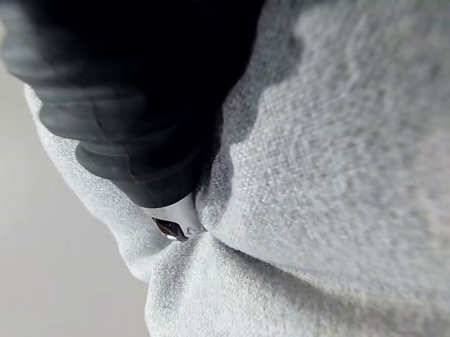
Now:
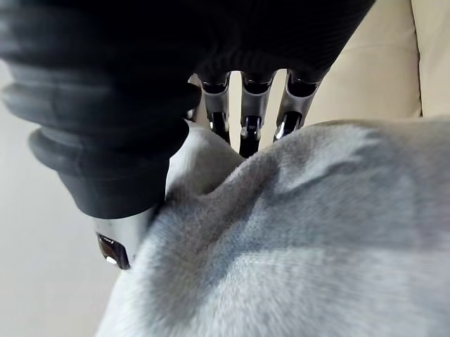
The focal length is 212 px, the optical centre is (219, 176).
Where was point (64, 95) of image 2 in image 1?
on the gripper
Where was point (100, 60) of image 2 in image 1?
on the gripper
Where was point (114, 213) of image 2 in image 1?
on the gripper
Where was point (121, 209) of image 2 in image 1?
on the gripper
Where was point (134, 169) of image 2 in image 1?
on the gripper
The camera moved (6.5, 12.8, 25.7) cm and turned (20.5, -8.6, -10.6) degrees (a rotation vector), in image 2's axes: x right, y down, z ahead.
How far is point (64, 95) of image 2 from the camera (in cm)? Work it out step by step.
In image 1: it moves with the camera, so can't triangulate
Depth ≈ 3.9 cm
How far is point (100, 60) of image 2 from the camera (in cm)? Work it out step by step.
In image 1: it moves with the camera, so can't triangulate
Depth ≈ 3.5 cm
